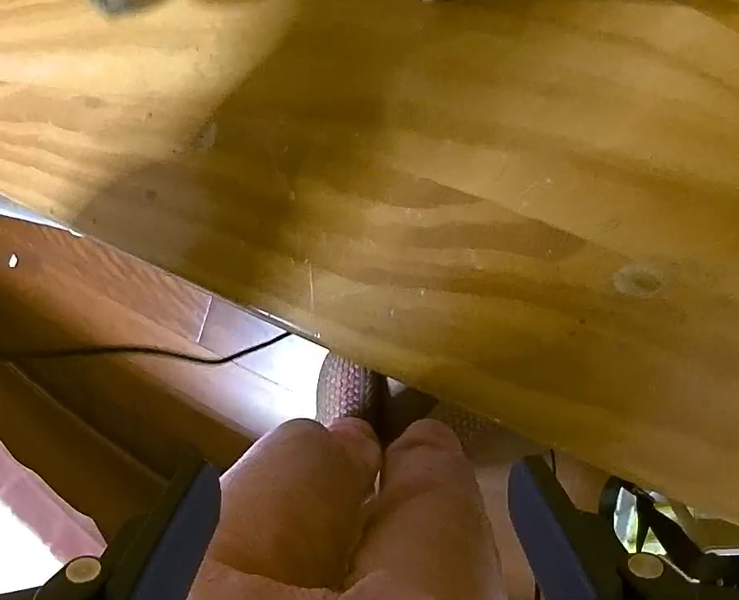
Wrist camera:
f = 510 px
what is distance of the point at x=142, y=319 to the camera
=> Estimated at 98.6 cm.
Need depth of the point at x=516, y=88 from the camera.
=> About 14.6 cm from the camera.
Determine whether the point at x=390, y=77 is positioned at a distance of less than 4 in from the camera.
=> No
